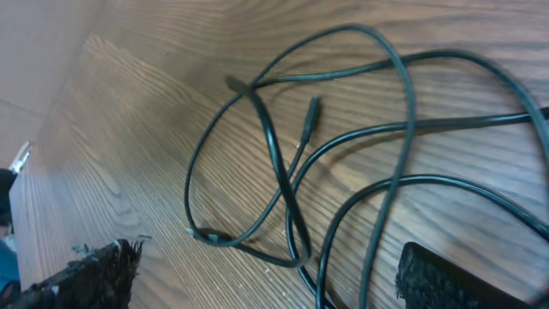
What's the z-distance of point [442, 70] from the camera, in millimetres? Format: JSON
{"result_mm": 172}
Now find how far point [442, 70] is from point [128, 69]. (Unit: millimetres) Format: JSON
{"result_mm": 447}
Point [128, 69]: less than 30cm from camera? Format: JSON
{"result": false}
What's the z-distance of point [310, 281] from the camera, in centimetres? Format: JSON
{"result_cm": 18.0}
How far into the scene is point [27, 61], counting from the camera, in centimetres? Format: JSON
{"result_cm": 60.1}
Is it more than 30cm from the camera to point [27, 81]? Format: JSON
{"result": true}
